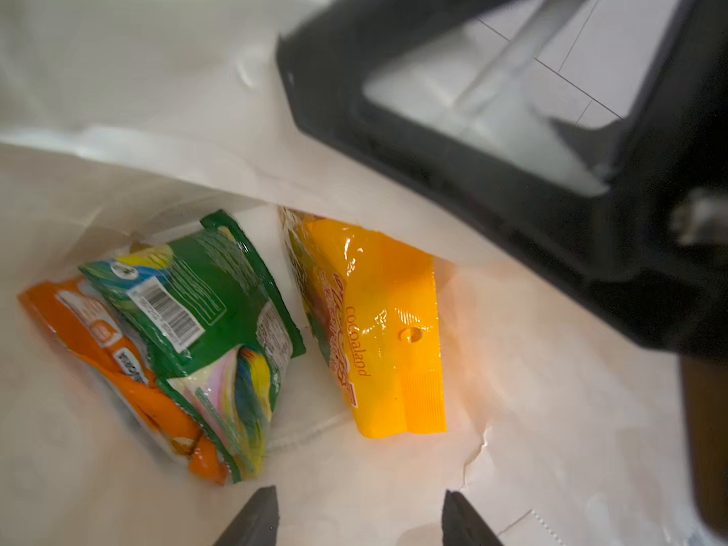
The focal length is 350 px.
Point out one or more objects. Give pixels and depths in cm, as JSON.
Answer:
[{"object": "green packet", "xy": [203, 309], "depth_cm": 17.4}, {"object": "orange packet", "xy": [97, 326], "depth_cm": 15.7}, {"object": "yellow-orange packet", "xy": [380, 326], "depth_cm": 16.0}]

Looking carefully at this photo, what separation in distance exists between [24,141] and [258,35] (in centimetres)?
5.3

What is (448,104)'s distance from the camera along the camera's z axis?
66 mm

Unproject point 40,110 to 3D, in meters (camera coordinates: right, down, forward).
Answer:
(-0.062, -0.029, 0.069)

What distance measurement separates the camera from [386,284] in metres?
0.156

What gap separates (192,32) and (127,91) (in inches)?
0.73

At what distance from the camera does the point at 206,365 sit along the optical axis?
0.535ft

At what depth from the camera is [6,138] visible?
0.234ft

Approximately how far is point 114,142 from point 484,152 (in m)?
0.077

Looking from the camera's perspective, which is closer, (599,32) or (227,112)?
(227,112)

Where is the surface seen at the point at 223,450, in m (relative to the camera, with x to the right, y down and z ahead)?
(-0.074, 0.087, 0.173)

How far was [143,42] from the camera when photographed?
0.063m

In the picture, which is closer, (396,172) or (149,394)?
(396,172)

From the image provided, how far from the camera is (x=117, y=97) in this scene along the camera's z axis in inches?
2.79

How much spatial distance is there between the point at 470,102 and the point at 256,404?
17.2cm

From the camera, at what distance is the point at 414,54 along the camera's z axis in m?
0.064

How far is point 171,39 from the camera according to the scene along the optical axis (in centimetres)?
6.4

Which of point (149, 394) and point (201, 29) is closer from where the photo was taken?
point (201, 29)
